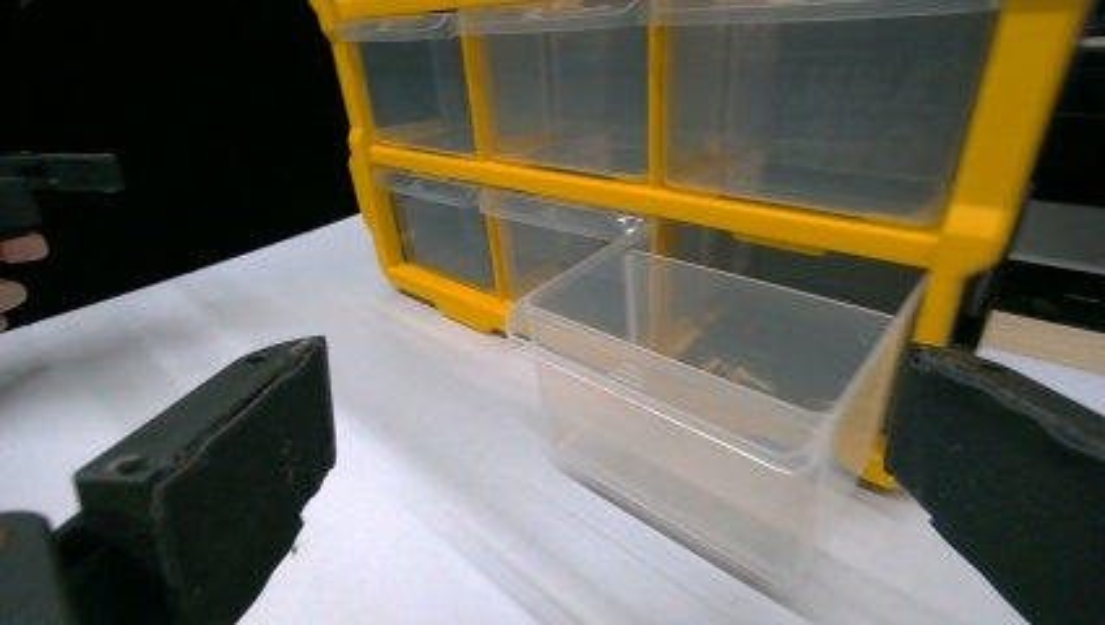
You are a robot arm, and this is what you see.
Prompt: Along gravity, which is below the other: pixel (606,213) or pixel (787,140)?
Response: Pixel (606,213)

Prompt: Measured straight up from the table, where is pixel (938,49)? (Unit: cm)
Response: 17.7 centimeters

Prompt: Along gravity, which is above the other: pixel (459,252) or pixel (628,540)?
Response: Pixel (459,252)

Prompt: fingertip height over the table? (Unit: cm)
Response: 13.9 centimeters

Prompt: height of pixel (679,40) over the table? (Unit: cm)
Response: 18.1 centimeters

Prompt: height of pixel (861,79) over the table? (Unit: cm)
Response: 16.8 centimeters

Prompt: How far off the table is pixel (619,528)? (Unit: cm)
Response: 0.0 centimeters

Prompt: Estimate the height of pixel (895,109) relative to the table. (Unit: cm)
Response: 15.8 centimeters

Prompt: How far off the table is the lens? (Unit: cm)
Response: 20.2 centimeters

